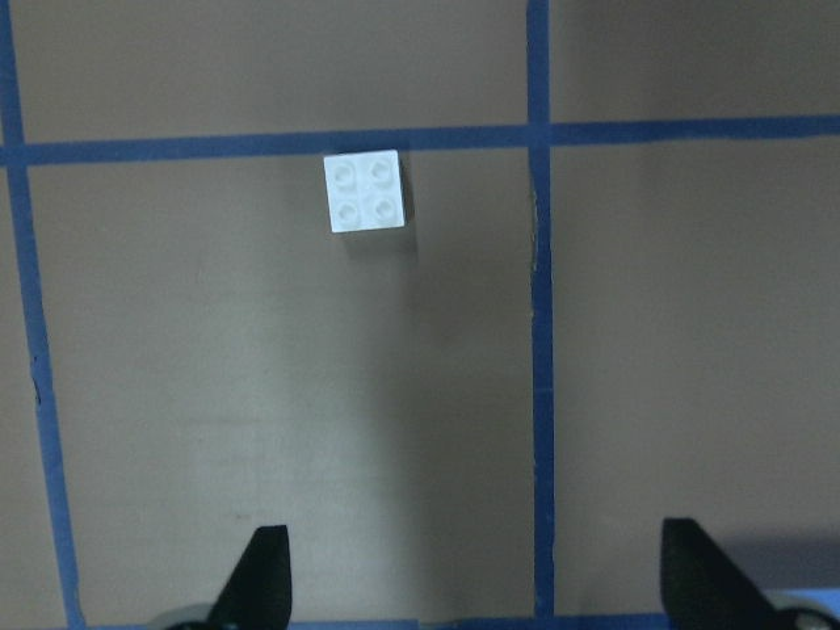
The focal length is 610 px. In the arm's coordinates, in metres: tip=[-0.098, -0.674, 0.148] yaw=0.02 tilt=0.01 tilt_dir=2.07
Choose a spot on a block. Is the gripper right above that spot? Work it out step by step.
Block: at (362, 180)
Where the gripper would land: (452, 407)
Gap right in the picture ≈ -0.037 m
Gap up in the picture ≈ 0.106 m
Picture right, in the arm's axes = (cos(yaw), sin(yaw)) = (cos(0.02), sin(0.02)) = (1.000, 0.020)
Picture up, in the arm's axes = (-sin(yaw), cos(yaw)) = (-0.020, 1.000)
Move = gap right · picture right + gap up · picture up = -0.037 · (1.000, 0.020) + 0.106 · (-0.020, 1.000) = (-0.039, 0.105) m
Target = tip + move = (-0.098, -0.674) + (-0.039, 0.105) = (-0.137, -0.569) m
Distance to move = √((-0.039)² + 0.105²) = 0.112 m
Lined up (within 0.02 m)? 0.112 ≥ 0.02, so no
